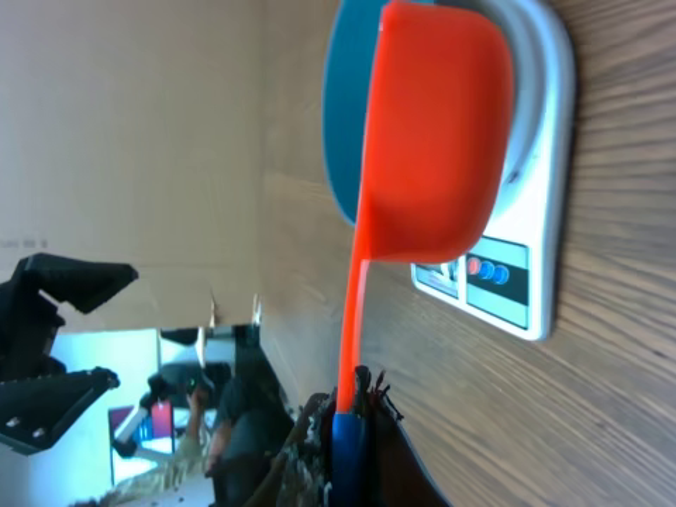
Relative to the camera, the spot at (586, 266) sits at a depth of 256 mm.
Of the spot at (534, 20) and the spot at (227, 309), the one in front from the camera's view is the spot at (534, 20).
A string stretched from the spot at (666, 231) to the spot at (534, 20) would measure 138 mm.
The depth of the spot at (334, 109) is 362 mm.
The spot at (141, 114) has a depth from the camera of 942 mm.
